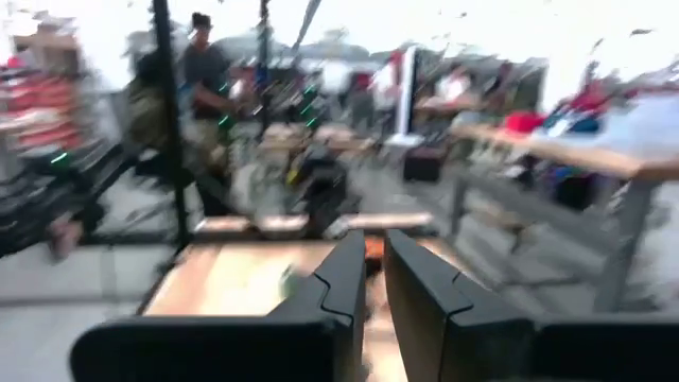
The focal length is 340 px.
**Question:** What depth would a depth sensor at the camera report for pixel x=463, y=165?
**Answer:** 235 cm

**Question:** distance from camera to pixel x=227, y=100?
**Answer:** 279 cm

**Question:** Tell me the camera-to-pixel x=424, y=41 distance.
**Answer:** 485 cm

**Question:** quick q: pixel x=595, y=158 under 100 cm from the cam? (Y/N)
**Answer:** N

